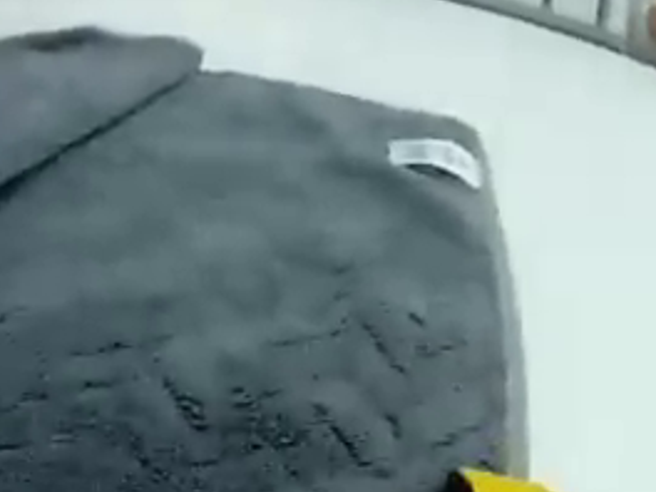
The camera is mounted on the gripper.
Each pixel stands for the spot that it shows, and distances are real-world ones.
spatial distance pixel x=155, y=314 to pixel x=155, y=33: 38.7 centimetres
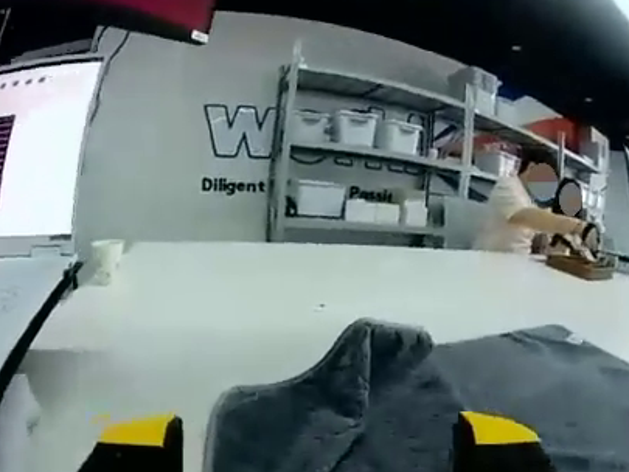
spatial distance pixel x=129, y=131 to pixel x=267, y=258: 263.7 centimetres
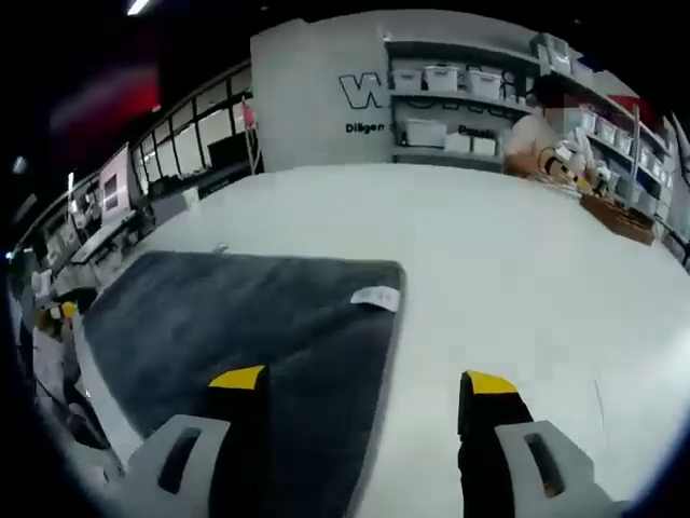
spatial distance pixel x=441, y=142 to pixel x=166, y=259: 259.5 centimetres
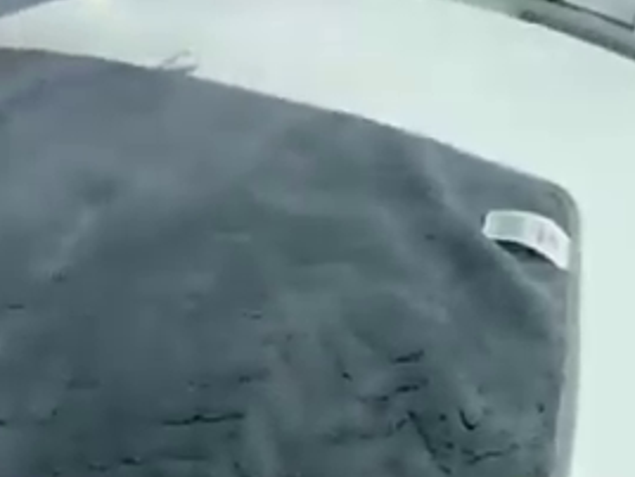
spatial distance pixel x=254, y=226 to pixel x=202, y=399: 10.2 centimetres
